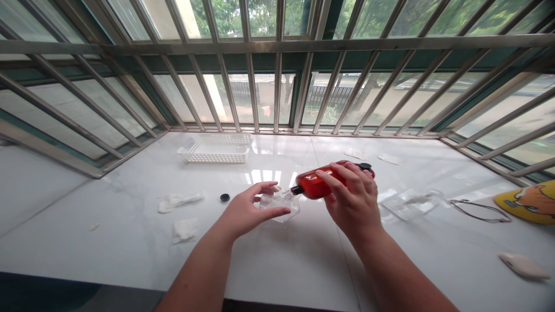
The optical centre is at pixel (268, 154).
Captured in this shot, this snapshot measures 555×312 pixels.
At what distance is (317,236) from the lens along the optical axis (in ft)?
1.01

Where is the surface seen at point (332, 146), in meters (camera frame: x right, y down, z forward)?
(0.342, -0.057, 0.716)

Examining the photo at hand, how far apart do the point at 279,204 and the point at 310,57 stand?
585 millimetres

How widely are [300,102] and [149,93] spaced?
70.3cm

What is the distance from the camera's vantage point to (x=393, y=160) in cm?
52.1

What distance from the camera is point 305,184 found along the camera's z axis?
0.874 ft

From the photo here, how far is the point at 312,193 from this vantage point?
264 mm

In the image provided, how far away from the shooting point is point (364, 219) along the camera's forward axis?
22.0 cm

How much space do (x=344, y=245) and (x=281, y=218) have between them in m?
0.16

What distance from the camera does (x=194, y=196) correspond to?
389 mm

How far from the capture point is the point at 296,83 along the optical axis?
0.56 metres

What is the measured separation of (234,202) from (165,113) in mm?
805

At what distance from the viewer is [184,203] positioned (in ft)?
1.27

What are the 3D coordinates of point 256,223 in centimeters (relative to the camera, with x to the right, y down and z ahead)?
(-2.3, 16.7, 24.4)

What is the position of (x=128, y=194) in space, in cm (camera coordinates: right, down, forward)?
(-44.8, 16.9, 42.6)

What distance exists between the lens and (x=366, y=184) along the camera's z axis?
23.7cm
